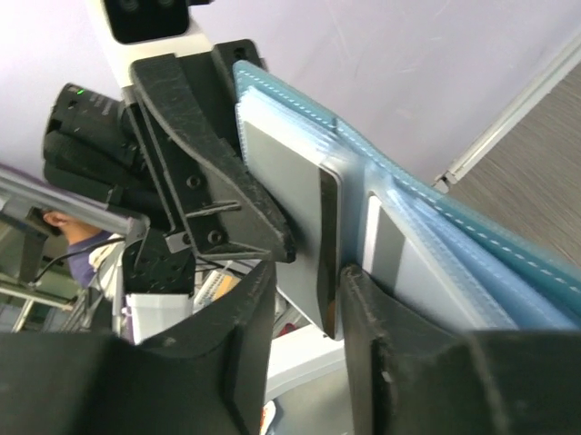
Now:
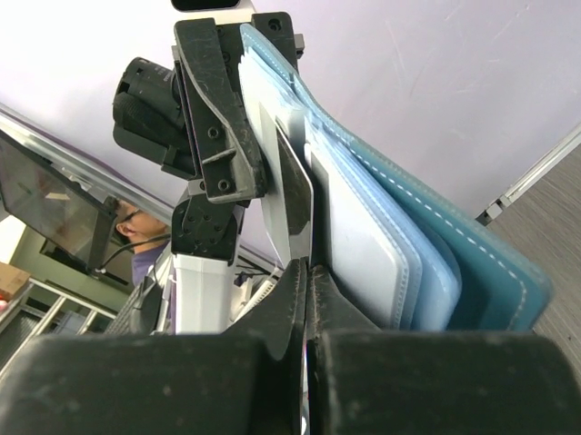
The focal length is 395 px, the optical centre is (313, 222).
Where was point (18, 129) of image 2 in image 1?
out of view
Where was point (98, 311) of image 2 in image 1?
[35, 300]
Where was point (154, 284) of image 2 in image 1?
[101, 297]
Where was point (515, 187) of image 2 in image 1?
[458, 163]
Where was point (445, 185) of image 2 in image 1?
hidden
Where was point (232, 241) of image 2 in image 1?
[191, 275]
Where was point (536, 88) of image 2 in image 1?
[477, 65]
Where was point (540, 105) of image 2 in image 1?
[480, 81]
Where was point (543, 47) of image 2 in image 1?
[482, 24]
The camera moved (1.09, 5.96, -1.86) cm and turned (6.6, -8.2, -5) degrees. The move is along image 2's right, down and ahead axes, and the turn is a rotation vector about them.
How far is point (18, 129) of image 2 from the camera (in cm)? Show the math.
Same point in image 1: out of view, so can't triangulate
Depth by eye: about 61.2 cm
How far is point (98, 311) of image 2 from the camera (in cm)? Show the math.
Same point in image 1: (35, 300)
Lens distortion: small
Without the rotation = (35, 300) rotated by (-6.6, 8.2, 5) degrees = (100, 319)
Parallax in y = 319 - 311 = 8 px, too small to triangulate
Depth by eye: about 388.3 cm
